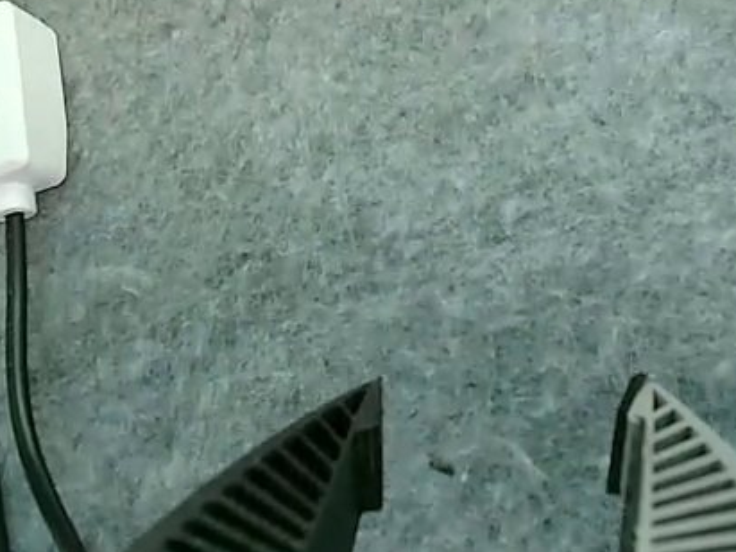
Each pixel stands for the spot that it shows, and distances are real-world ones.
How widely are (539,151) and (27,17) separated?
0.470 ft

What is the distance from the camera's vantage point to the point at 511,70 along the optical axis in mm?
191

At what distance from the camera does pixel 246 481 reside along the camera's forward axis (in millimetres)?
106

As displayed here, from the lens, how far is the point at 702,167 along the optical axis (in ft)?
0.571

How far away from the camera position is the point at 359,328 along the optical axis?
0.619ft

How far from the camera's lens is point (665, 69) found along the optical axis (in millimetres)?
181

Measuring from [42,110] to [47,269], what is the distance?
42 millimetres

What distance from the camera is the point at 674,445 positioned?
4.18 inches

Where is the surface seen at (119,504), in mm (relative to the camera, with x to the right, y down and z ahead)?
(-60, 55, 200)

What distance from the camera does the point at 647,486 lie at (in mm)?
98

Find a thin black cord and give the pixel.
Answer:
(18,379)

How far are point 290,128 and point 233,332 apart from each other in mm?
53

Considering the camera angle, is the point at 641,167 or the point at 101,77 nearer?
the point at 641,167

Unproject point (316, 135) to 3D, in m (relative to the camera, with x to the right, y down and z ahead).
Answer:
(-0.013, -0.035, 0.204)

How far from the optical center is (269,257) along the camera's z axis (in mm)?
202

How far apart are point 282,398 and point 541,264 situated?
67 millimetres
